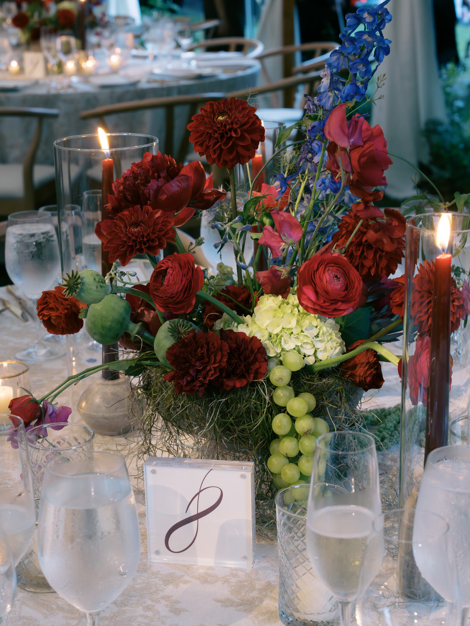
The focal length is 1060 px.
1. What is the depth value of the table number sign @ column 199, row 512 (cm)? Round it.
Roughly 99 centimeters from the viewpoint.
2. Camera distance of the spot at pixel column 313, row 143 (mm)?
The depth is 1018 millimeters.
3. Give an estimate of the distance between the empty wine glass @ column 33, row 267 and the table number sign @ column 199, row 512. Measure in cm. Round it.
It's about 54 centimeters.
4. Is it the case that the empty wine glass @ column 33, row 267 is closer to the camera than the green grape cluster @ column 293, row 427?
no
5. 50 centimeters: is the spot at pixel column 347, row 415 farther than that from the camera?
yes
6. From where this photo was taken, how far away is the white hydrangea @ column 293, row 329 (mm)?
Close to 1003 millimeters.
